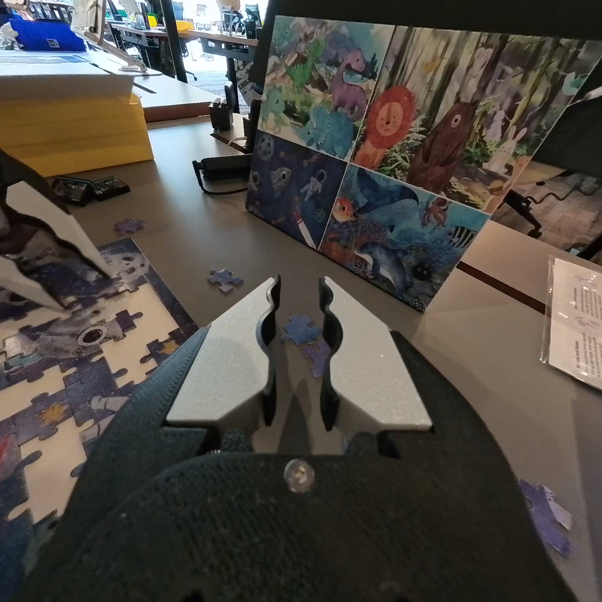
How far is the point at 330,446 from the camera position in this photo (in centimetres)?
18.6

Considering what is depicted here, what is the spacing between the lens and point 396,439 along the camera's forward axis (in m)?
0.060

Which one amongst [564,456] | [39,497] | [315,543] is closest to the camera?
[315,543]

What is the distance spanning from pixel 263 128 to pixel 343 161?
132 millimetres

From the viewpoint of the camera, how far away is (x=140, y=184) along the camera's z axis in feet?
1.433

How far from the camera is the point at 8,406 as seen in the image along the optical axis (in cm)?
18.9

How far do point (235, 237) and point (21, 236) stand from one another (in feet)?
0.708

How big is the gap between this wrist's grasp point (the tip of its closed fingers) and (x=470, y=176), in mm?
185

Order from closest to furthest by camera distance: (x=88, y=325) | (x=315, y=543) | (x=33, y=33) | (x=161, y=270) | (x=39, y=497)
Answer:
(x=315, y=543)
(x=39, y=497)
(x=88, y=325)
(x=161, y=270)
(x=33, y=33)

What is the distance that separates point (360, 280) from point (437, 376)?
24.0 cm

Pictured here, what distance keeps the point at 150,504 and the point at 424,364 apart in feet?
0.250

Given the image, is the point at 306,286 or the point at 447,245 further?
the point at 306,286

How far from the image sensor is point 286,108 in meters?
0.307

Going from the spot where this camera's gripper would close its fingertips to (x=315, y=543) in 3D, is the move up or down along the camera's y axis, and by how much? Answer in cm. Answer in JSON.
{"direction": "down", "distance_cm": 5.4}

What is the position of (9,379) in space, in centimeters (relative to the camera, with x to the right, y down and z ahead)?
(-23.3, 6.3, 20.2)

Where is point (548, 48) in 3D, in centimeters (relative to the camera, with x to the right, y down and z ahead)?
(16.9, -17.3, 17.2)

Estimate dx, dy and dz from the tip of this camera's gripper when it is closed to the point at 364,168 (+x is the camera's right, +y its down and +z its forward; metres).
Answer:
(0.068, -0.128, 0.119)

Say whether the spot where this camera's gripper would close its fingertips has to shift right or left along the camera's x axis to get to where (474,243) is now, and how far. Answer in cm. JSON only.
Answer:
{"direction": "right", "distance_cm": 26.2}

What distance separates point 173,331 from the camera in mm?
242

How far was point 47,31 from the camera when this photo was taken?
4.098ft

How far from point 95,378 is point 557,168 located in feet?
1.387

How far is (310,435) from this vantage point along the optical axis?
0.190 meters

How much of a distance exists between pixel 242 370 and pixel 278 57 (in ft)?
1.227

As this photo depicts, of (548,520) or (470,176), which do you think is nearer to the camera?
(548,520)

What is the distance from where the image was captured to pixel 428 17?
0.208m

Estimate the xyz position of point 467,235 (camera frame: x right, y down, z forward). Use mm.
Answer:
(152, -60, 231)

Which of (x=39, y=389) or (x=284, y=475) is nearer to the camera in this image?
(x=284, y=475)
